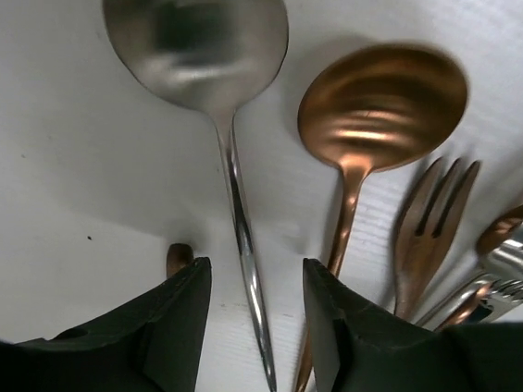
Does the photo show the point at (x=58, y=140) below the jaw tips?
No.

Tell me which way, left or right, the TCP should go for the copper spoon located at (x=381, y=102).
Right.

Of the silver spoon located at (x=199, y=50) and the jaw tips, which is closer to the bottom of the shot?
The jaw tips.

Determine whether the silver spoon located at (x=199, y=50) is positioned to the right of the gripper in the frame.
No.

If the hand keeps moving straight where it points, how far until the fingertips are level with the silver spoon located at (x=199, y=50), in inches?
0.9 inches.

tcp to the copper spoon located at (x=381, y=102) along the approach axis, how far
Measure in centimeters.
1.1 centimeters.

